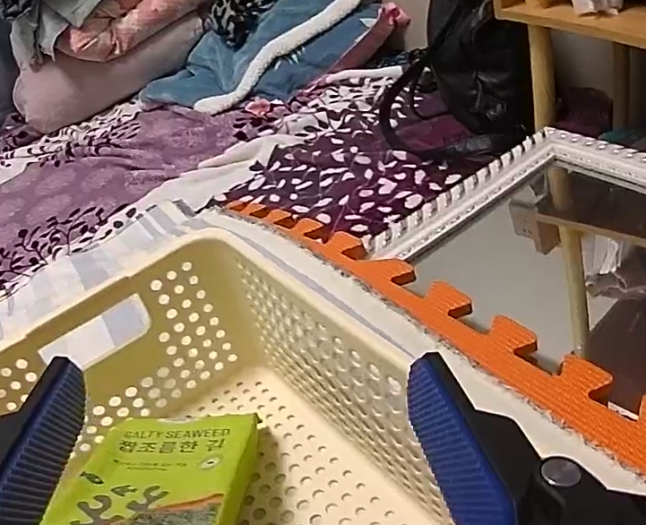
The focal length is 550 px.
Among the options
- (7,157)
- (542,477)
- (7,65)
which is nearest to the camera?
(542,477)

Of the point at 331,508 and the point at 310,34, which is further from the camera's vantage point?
the point at 310,34

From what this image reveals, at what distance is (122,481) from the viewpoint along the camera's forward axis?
9.48 inches

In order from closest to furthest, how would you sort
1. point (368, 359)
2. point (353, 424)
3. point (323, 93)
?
point (368, 359), point (353, 424), point (323, 93)

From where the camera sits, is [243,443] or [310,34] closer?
[243,443]

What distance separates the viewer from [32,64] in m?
1.222

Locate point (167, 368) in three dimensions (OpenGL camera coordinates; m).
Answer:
(-0.096, -0.068, -0.333)

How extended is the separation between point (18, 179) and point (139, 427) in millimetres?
1046

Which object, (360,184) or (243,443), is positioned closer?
(243,443)

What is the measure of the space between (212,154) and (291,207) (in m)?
0.294

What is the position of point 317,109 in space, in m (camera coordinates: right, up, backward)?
(-0.007, 0.275, -0.974)

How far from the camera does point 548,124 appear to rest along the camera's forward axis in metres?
0.610

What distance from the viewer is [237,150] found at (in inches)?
35.11

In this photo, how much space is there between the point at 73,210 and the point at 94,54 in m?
0.530

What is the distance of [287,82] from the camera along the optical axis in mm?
1083

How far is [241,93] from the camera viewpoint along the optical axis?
109.5cm

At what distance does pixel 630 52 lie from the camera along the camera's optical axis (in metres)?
0.719

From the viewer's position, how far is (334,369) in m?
0.253

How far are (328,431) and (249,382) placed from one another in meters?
0.072

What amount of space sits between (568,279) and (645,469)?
7.05 inches

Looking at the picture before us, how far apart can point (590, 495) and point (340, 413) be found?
0.215 meters

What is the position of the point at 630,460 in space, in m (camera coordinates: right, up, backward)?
(0.161, -0.103, -0.240)

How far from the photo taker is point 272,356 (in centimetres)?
33.6
